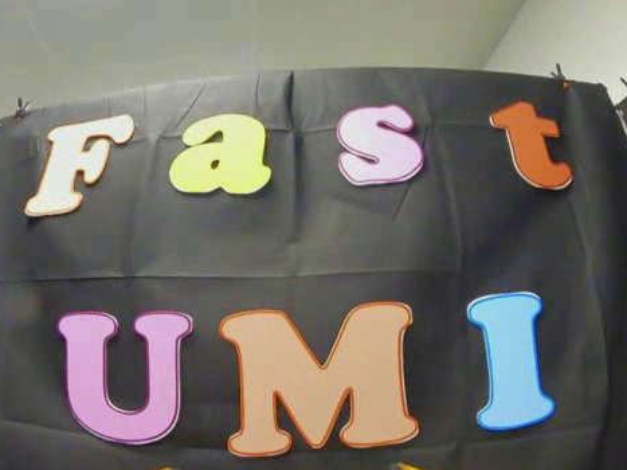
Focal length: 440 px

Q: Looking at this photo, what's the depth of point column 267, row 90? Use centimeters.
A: ~111.1 centimeters.
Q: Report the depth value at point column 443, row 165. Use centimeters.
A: ~98.2 centimeters.
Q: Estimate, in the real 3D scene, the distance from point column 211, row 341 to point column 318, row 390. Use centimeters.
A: ~22.5 centimeters.
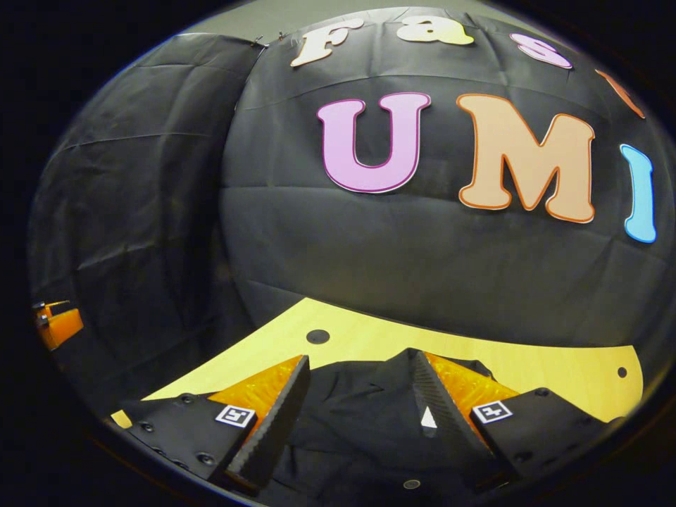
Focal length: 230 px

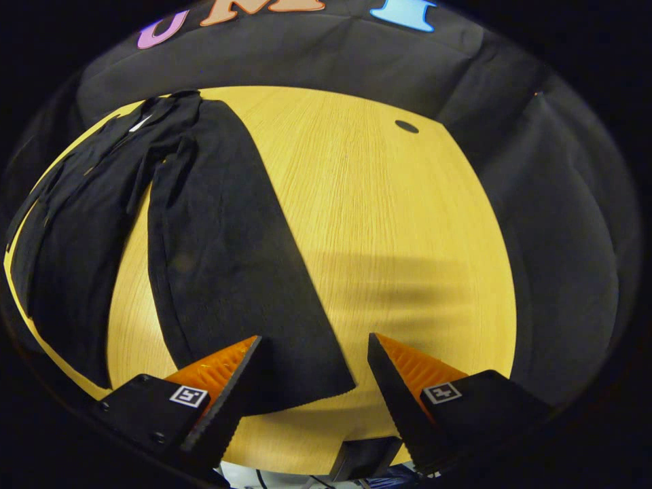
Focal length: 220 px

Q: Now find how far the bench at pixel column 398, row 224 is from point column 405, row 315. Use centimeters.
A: ~11.6 centimeters.
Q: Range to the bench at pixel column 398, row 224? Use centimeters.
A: ~24.9 centimeters.
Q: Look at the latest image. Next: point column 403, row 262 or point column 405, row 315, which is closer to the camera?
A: Point column 405, row 315.
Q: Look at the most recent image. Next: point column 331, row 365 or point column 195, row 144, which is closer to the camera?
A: Point column 331, row 365.
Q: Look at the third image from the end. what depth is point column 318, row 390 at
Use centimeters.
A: ~74.1 centimeters.
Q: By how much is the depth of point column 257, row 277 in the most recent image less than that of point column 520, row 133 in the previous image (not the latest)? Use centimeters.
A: 12.4 centimeters.
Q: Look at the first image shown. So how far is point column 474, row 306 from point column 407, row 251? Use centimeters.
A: ~18.1 centimeters.
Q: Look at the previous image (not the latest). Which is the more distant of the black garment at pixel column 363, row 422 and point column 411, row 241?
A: Point column 411, row 241.
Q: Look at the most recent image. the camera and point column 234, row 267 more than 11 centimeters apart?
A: Yes.
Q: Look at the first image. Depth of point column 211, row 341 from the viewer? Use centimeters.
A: ~78.6 centimeters.
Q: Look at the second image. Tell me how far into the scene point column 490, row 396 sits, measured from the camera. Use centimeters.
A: ~6.8 centimeters.
